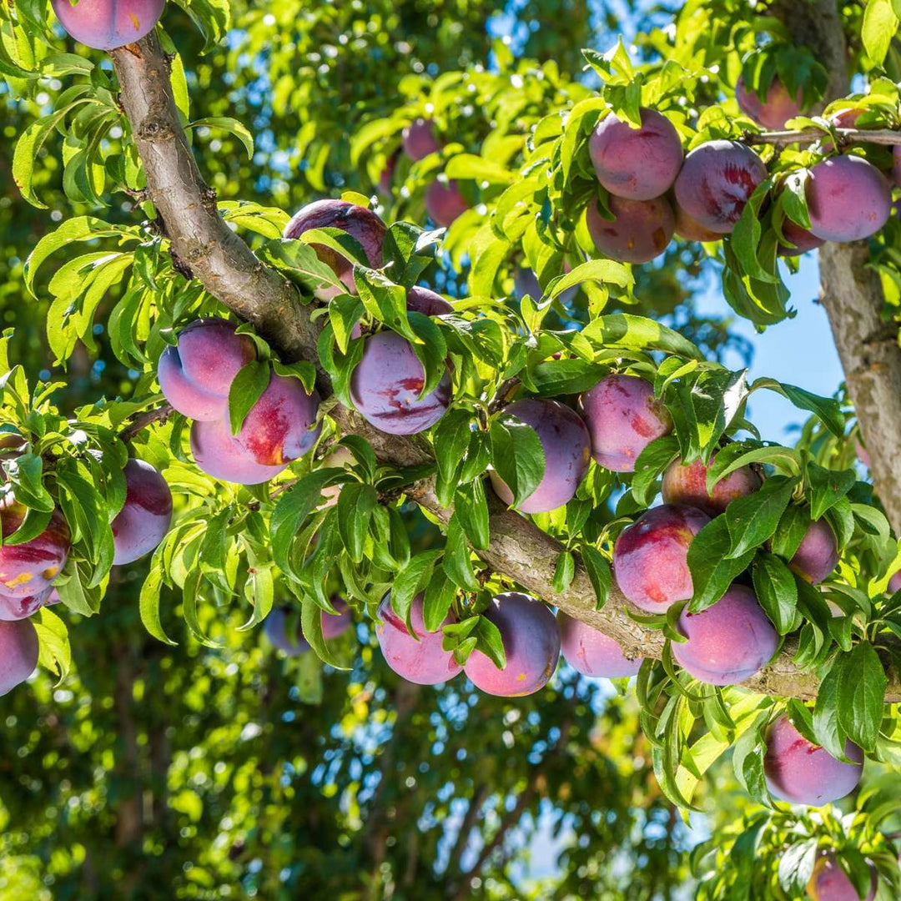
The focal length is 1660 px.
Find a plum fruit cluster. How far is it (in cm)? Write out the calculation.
Location: (718, 183)
Opposite edges: (601, 186), (888, 183)
Size in pixels = √((888 - 601)² + (186 - 183)²) = 287 px
Actual size ≈ 18.8 cm
Distance = focal length × actual size / size in pixels = 1660 × 18.8 / 287 = 108.7 cm
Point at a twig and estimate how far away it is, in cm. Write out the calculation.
Location: (146, 420)
Opposite edges: (119, 436), (171, 406)
Size in pixels = √((171 - 119)² + (436 - 406)²) = 60 px
Actual size ≈ 3.4 cm
Distance = focal length × actual size / size in pixels = 1660 × 3.4 / 60 = 94.1 cm
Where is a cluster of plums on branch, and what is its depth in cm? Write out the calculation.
Location: (209, 411)
Opposite edges: (178, 334), (286, 465)
Size in pixels = √((286 - 178)² + (465 - 334)²) = 170 px
Actual size ≈ 9.0 cm
Distance = focal length × actual size / size in pixels = 1660 × 9.0 / 170 = 87.9 cm
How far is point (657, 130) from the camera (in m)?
1.090
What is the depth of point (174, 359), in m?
0.879
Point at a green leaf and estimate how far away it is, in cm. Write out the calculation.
Location: (516, 456)
Opposite edges: (505, 414), (527, 496)
Size in pixels = √((527 - 505)² + (496 - 414)²) = 85 px
Actual size ≈ 4.4 cm
Distance = focal length × actual size / size in pixels = 1660 × 4.4 / 85 = 85.9 cm
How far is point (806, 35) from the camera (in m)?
1.402
